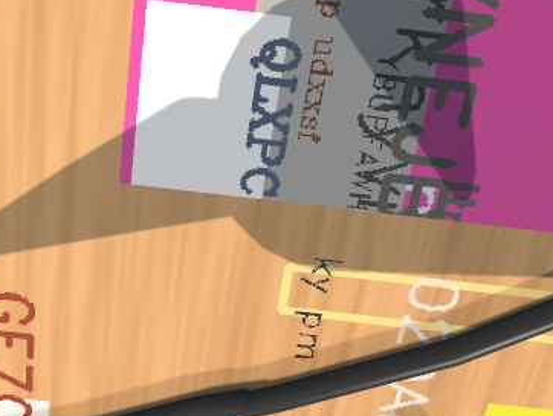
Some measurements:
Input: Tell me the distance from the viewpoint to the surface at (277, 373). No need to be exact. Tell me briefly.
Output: The depth of the surface at (277, 373) is 133 mm.
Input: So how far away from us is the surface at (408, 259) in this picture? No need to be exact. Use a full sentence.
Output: The picture puts the surface at (408, 259) at a depth of 126 mm.
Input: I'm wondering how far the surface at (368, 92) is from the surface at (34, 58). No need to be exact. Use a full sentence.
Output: The surface at (368, 92) lies at a distance from the surface at (34, 58) of about 50 mm.
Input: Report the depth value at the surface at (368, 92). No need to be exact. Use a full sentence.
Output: The estimated depth of the surface at (368, 92) from the camera is 114 mm.
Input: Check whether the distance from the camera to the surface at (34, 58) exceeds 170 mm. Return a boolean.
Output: false
